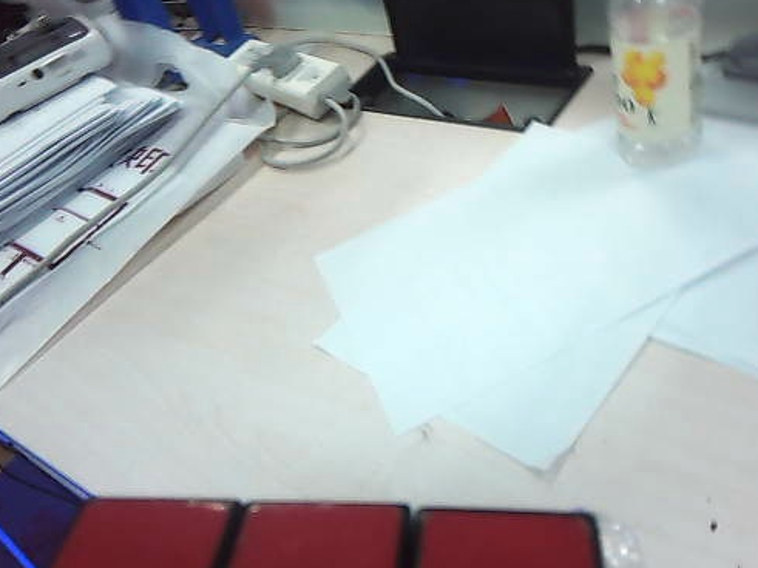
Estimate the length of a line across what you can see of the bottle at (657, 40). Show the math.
Actual size ~ 6.2 cm
Endpoints: (610, 40), (700, 40)
Apparent size = 700 - 610 = 90 px
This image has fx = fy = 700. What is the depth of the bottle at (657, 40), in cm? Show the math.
Distance from the camera = focal length * actual size / apparent size = 700 * 6.2 / 90 = 48.2 cm
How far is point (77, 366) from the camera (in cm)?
58.5
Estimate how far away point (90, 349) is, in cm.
59.6
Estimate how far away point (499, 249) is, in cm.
54.7
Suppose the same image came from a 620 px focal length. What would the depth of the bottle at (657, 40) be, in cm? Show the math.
Distance from the camera = focal length * actual size / apparent size = 620 * 6.2 / 90 = 42.7 cm
